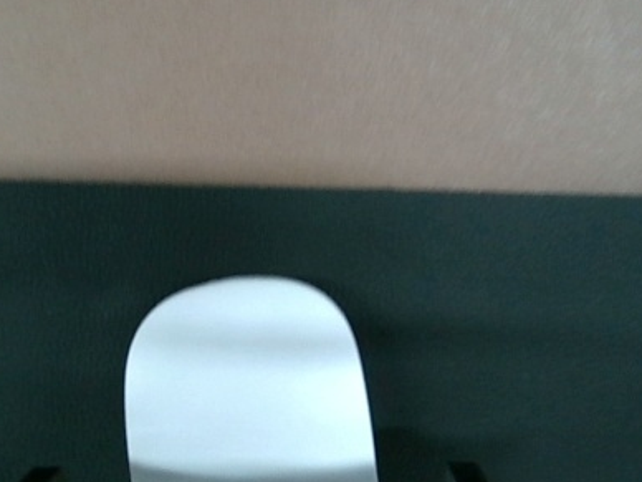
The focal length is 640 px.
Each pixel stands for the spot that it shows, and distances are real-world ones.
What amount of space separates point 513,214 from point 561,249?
15mm

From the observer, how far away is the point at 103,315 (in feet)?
0.528

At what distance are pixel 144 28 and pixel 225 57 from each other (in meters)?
0.020

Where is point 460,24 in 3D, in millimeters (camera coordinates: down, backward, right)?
(-51, -150, 33)

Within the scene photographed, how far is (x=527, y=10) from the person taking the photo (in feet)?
0.492

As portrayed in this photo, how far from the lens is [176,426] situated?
155mm

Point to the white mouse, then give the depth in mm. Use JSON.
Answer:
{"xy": [252, 426], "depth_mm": 156}

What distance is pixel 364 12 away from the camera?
0.489ft

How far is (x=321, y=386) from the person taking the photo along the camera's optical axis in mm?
156

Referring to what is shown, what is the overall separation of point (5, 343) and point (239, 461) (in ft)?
0.221

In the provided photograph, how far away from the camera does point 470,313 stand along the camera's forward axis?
163mm

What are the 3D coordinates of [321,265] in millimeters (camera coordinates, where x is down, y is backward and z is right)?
(6, -160, 0)

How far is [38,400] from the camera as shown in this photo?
0.542ft

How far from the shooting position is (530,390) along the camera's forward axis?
0.167 metres

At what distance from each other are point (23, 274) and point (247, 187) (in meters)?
0.061
